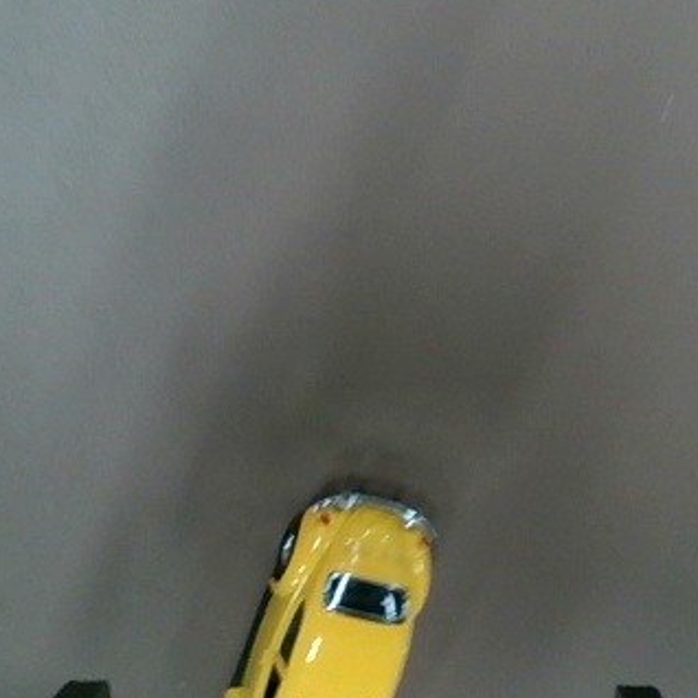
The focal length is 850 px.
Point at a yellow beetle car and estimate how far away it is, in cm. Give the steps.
Pixel: (321, 648)
Edge pixels: (252, 624), (400, 681)
Size in the image = sqrt((400 - 252)^2 + (681 - 624)^2) = 159 px
True size: about 4.6 cm
Depth = focal length * true size / size in the image = 850 * 4.6 / 159 = 24.6 cm
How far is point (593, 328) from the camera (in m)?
0.263
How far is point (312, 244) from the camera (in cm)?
23.3
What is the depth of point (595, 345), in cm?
26.5
